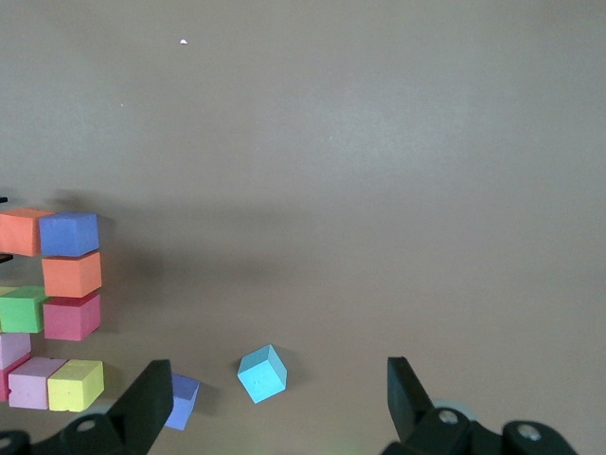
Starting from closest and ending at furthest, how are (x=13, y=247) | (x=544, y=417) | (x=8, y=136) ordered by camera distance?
(x=13, y=247), (x=8, y=136), (x=544, y=417)

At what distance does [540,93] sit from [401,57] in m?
0.23

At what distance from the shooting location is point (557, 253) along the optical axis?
61.7cm

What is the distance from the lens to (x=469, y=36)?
56.0 centimetres

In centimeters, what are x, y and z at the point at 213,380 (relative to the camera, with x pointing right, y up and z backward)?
(-16.9, -27.8, -67.1)

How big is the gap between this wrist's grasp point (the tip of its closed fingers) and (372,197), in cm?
47.2

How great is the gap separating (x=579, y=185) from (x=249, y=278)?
1.873ft

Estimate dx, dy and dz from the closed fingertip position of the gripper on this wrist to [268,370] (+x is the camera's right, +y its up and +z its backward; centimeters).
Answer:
(-5.0, -17.4, -44.2)

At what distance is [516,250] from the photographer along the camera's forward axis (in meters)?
0.62

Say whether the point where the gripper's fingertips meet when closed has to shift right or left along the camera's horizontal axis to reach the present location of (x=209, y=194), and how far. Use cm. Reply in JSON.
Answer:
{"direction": "left", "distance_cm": 14.8}

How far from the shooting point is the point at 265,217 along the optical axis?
0.61 metres

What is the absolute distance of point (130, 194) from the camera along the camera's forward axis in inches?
24.09

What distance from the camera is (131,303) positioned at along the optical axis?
0.65 meters

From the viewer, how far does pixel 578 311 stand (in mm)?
634

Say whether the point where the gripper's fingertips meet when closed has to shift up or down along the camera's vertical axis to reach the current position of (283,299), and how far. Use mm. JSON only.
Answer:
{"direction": "down", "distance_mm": 62}

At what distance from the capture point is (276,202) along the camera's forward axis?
0.61 m

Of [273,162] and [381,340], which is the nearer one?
[273,162]

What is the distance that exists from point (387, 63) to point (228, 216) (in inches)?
13.88

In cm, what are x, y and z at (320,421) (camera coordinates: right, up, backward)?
(2.9, -36.0, -68.2)

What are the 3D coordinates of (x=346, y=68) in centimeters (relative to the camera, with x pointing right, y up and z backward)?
(6.4, 25.1, -57.1)

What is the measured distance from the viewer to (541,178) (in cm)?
59.5

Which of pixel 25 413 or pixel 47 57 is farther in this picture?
pixel 25 413

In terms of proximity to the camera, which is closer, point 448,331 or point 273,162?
point 273,162

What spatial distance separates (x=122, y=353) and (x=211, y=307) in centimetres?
19.1

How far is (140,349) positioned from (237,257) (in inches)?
9.93

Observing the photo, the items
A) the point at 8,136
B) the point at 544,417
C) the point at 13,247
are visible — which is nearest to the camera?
the point at 13,247

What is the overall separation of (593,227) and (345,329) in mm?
451
